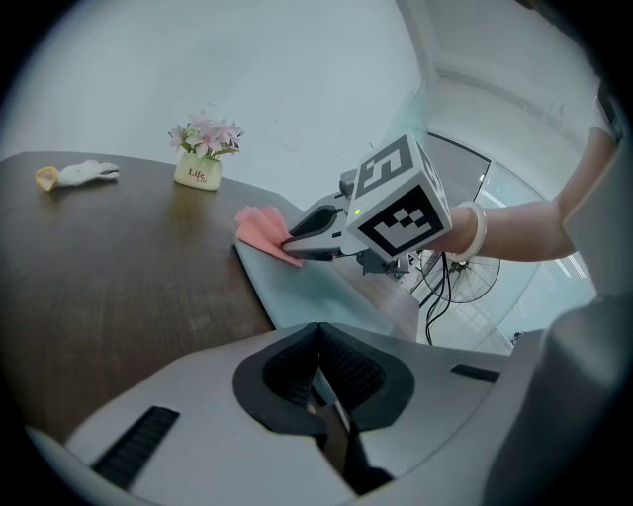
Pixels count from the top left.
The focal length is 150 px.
Can you tell how far the notebook near column 307, row 292 is from the camera? No need to be exact.
=> About 176 millimetres
Quick one: depth of the spot at column 219, row 293? No need to be exact.
=> About 129 millimetres
What's the distance from my viewpoint to the cloth near column 260, row 228? No need to be exact.
=> About 196 millimetres
